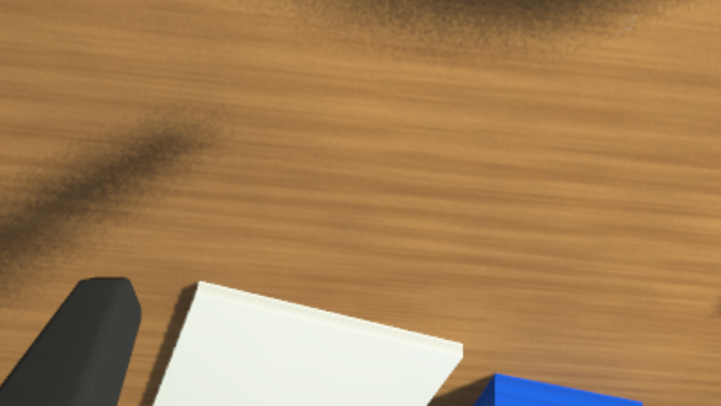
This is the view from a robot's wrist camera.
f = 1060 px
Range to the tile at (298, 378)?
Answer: 25.3 centimeters
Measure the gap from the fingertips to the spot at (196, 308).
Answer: 15.1 centimeters
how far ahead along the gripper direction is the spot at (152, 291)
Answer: 8.0 centimeters
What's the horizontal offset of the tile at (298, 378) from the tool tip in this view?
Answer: 5.0 centimeters to the left
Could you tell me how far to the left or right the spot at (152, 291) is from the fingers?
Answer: 7.8 centimeters to the left
